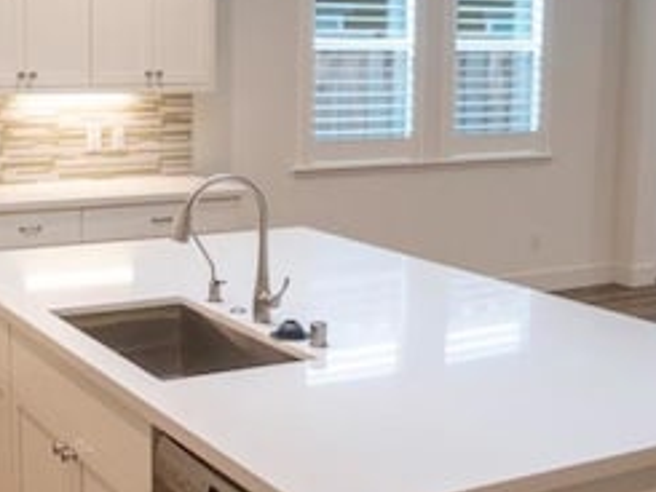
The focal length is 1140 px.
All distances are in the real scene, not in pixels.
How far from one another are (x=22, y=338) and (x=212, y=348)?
1.67 ft

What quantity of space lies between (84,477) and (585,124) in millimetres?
5683

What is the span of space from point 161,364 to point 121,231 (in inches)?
84.1

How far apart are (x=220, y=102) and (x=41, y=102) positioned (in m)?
1.01

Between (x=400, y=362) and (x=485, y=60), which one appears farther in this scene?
(x=485, y=60)

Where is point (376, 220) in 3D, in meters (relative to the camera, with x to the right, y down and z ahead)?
(0.28, -0.15, 6.82)

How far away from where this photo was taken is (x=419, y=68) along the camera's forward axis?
684 cm

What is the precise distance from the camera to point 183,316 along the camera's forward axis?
3175mm

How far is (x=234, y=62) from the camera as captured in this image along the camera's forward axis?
610 cm

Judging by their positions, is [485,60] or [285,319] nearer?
[285,319]

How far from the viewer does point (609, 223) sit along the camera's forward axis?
7.95 metres

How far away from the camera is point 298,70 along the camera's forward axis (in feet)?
20.8

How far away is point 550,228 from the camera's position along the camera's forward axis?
302 inches

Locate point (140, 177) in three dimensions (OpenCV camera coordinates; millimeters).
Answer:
(-971, -353, 5806)

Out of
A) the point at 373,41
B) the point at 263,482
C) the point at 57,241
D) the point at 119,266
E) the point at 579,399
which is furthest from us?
the point at 373,41

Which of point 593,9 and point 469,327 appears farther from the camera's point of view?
point 593,9

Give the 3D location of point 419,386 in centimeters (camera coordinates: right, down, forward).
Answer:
(19, 29, 243)

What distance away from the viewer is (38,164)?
555 centimetres

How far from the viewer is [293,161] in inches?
252

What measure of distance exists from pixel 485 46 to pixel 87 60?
2.84 m

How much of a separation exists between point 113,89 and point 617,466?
12.5ft

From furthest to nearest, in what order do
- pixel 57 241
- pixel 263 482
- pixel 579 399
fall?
pixel 57 241
pixel 579 399
pixel 263 482

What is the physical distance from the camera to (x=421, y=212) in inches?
277
